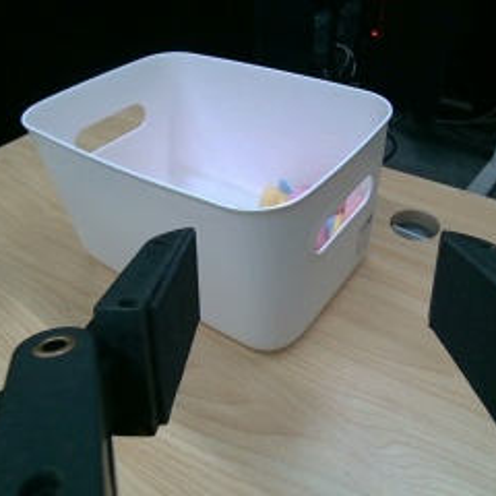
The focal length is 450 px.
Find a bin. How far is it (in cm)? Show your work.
Pixel: (311, 311)
Opposite edges: (41, 158), (368, 232)
Apparent size = √((368 − 41)² + (232 − 158)²) = 335 px
Actual size ≈ 26.4 cm
Depth = focal length × actual size / apparent size = 450 × 26.4 / 335 = 35.5 cm
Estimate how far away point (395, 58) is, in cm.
160.5
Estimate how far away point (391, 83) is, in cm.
167.6
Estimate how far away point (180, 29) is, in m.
1.177
